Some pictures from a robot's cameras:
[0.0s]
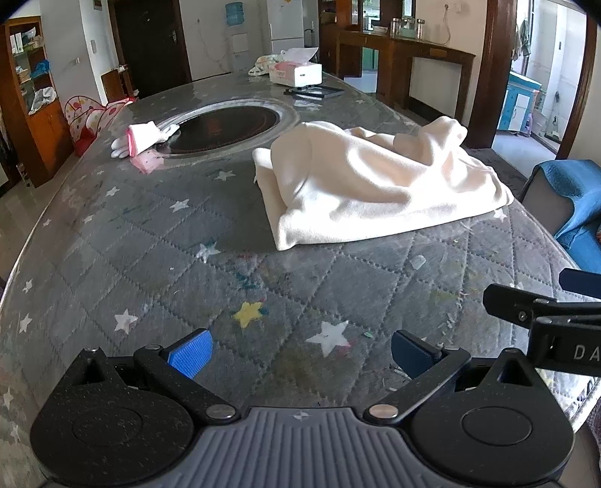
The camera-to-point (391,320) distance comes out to 18.7 cm.
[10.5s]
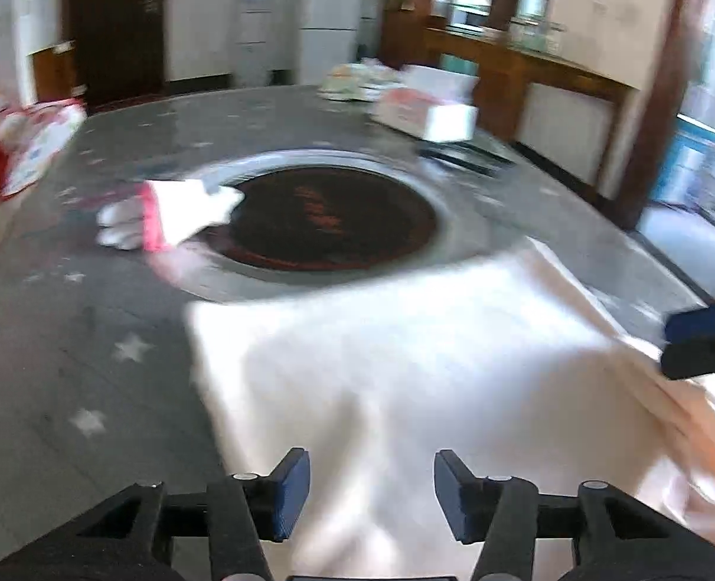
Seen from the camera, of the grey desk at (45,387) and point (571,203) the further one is point (571,203).
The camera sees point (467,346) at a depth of 26.8 cm.
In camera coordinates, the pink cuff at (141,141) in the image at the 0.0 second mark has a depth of 39.3 cm.
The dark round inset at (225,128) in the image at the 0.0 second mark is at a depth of 44.1 cm.
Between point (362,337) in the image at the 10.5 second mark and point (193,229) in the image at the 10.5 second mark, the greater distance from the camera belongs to point (193,229) in the image at the 10.5 second mark.
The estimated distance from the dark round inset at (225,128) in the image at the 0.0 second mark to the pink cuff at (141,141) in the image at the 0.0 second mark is 15.4 cm.
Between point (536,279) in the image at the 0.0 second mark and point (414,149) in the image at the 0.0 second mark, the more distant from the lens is point (414,149) in the image at the 0.0 second mark.
